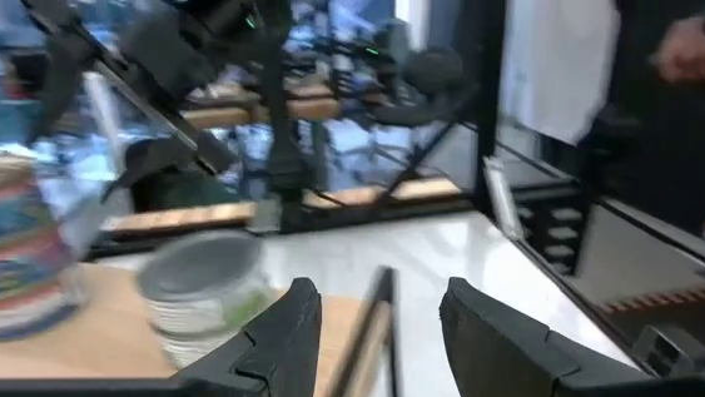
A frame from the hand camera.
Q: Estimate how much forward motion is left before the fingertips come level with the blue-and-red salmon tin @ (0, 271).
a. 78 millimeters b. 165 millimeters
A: b.
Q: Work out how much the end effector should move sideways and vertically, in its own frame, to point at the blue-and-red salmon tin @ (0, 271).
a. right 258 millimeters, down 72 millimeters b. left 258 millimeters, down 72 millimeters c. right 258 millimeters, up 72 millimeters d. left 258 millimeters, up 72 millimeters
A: b.
